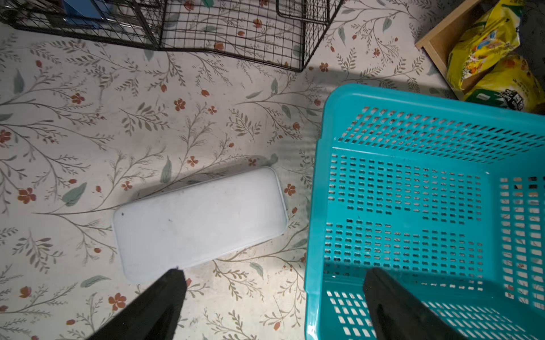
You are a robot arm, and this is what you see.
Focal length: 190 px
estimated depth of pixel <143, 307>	2.7in
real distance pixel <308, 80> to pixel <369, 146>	5.5in
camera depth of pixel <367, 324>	7.7in
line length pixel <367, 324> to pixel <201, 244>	7.8in
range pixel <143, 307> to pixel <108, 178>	9.8in
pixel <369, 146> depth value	11.2in
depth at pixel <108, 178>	9.8in
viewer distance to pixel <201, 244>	9.2in
